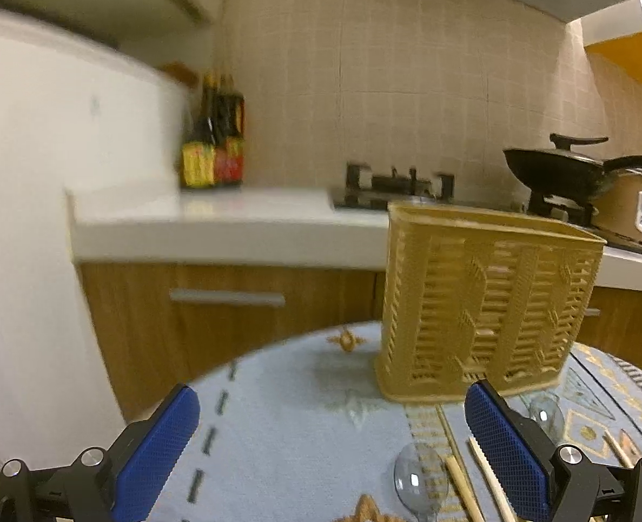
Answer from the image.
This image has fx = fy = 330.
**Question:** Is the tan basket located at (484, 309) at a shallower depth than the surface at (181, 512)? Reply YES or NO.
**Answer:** NO

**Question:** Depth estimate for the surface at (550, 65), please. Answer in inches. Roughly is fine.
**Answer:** 31 in

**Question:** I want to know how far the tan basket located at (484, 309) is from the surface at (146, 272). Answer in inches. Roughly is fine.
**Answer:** 15 in

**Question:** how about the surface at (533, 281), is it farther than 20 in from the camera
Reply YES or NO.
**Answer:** NO

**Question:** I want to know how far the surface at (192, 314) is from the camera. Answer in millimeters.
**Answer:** 395 mm

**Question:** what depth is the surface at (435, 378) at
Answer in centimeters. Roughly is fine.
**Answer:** 24 cm

